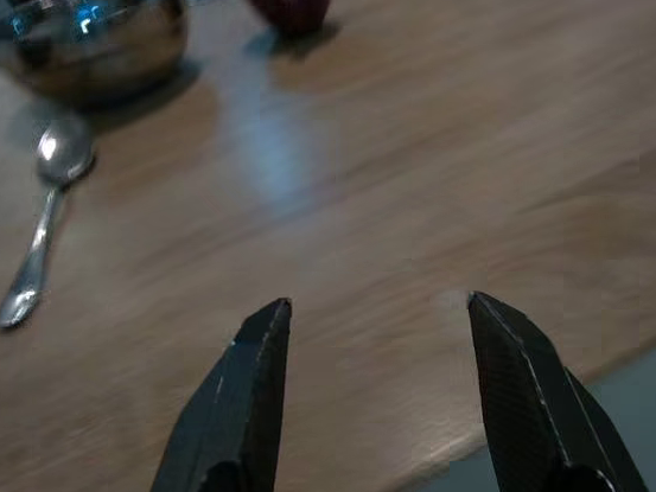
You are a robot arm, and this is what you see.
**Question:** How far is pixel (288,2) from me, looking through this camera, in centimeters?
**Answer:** 41.7 centimeters

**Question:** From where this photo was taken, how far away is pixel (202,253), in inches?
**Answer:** 9.7 inches

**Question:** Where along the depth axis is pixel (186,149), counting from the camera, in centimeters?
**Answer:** 33.6 centimeters

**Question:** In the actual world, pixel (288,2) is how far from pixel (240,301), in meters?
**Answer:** 0.305 meters

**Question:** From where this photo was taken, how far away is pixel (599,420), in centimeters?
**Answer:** 7.0 centimeters

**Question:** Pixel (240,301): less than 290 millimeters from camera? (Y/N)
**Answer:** Y

